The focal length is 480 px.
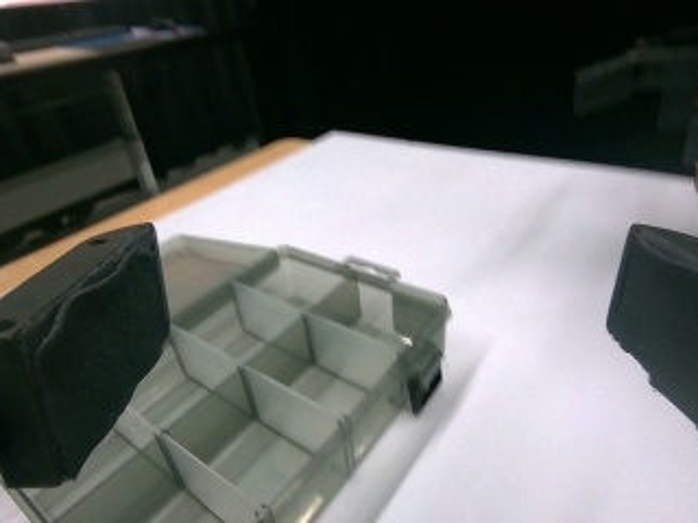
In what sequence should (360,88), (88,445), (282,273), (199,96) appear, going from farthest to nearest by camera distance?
(199,96), (360,88), (282,273), (88,445)

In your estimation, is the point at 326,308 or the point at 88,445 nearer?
the point at 88,445

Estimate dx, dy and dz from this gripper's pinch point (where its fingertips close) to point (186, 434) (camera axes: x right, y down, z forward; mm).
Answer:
(-86, 78, 107)

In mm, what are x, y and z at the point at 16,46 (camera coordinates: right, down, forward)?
(-914, -591, 1304)

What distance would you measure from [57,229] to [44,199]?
0.413 meters

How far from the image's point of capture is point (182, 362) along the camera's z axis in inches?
11.13

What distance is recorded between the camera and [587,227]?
1.292 ft

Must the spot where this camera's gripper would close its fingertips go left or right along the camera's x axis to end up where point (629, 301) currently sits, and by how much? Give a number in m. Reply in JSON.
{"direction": "right", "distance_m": 0.036}

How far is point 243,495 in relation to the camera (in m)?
0.177

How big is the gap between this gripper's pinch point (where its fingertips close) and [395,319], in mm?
189

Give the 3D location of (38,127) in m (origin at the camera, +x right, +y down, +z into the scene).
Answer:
(-1.146, -0.495, 1.751)

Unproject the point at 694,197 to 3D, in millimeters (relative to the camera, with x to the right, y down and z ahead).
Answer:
(314, -58, 421)

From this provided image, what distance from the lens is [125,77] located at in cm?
206.1

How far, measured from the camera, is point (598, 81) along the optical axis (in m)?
0.298

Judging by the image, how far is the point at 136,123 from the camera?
7.072 ft

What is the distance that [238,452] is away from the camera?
9.45 inches

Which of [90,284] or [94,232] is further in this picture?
[94,232]

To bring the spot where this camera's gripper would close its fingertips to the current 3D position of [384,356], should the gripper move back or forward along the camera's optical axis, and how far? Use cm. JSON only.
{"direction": "forward", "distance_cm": 13.1}

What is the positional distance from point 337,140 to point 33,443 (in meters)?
0.641

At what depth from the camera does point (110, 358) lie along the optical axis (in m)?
0.069

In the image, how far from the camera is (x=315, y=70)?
126.2 cm

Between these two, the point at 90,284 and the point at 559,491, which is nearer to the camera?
the point at 90,284

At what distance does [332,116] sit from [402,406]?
114.7 cm

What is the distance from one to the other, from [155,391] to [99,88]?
6.460 feet

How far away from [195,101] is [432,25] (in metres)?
1.709

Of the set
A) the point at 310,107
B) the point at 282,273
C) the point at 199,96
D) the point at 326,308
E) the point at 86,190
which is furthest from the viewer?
the point at 199,96

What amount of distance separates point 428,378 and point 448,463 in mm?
41
